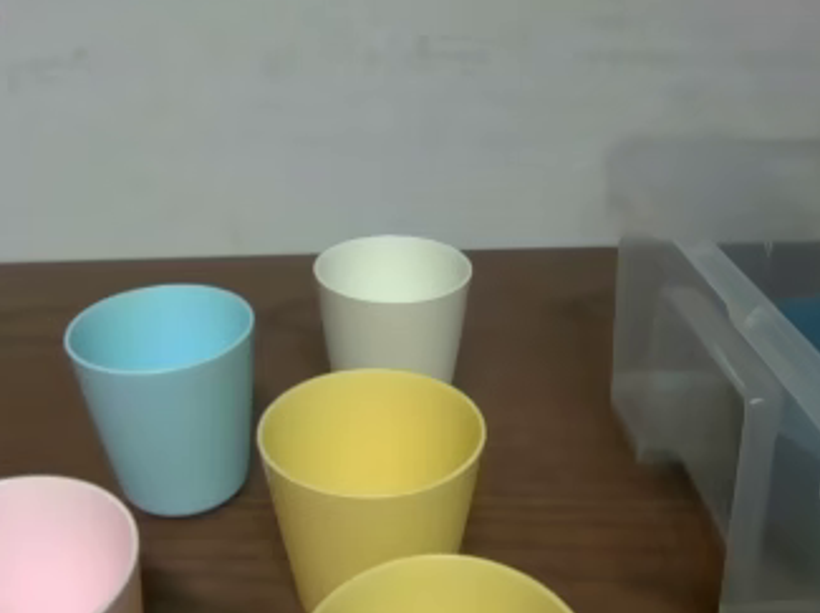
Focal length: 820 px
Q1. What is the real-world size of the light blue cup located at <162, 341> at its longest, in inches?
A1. 3.9 inches

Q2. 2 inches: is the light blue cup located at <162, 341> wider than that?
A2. Yep

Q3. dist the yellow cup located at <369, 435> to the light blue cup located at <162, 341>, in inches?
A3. 4.4 inches

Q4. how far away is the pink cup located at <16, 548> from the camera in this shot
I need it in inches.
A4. 10.2 inches

